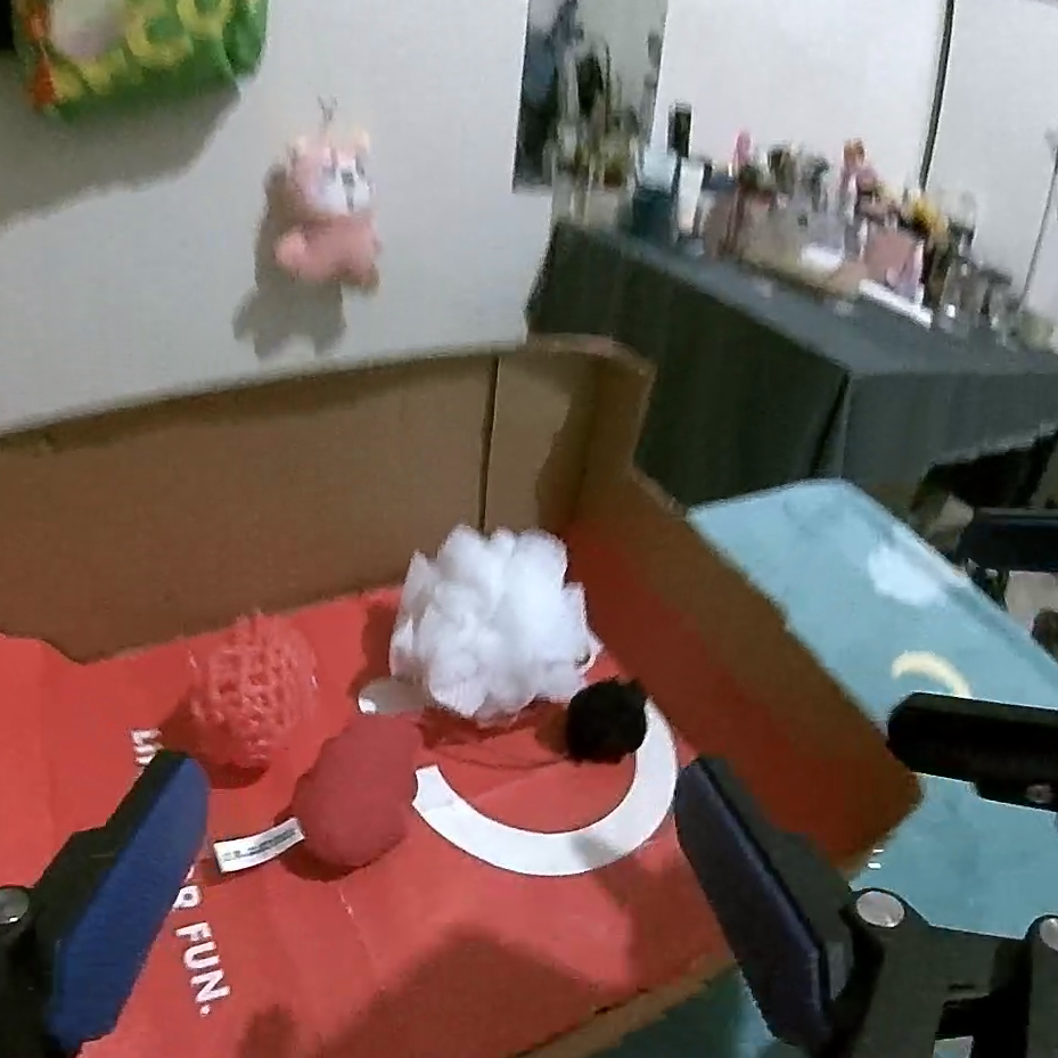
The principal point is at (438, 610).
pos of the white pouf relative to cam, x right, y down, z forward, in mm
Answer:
25, 26, 304
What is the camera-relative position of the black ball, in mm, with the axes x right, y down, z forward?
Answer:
74, 65, 303
